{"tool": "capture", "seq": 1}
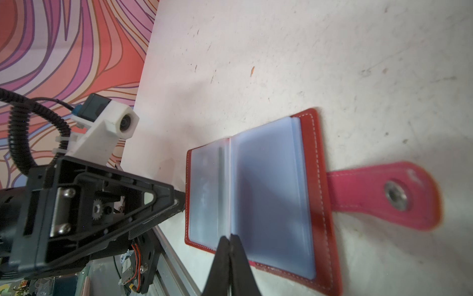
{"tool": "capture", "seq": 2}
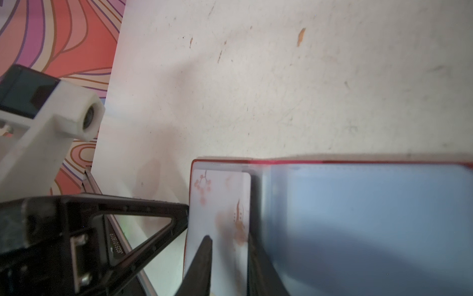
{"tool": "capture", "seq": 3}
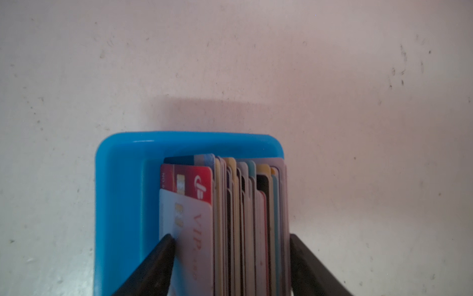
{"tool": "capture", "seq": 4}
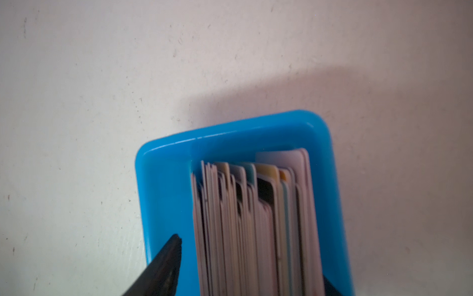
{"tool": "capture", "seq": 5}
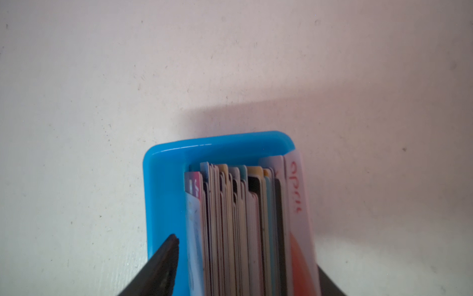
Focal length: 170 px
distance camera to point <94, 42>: 16.9 centimetres
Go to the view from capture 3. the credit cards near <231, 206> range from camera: 8.2 centimetres
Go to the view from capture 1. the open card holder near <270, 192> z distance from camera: 12.7 centimetres
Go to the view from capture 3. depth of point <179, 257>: 8.5 centimetres
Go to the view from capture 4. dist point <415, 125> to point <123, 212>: 20.9 centimetres
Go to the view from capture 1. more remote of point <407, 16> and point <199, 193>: Point <199, 193>
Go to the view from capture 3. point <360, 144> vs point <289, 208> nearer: Point <289, 208>
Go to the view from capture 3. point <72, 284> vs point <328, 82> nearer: Point <72, 284>
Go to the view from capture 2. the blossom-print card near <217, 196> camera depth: 11.1 centimetres
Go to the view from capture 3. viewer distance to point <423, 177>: 18.2 centimetres
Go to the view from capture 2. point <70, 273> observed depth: 8.5 centimetres
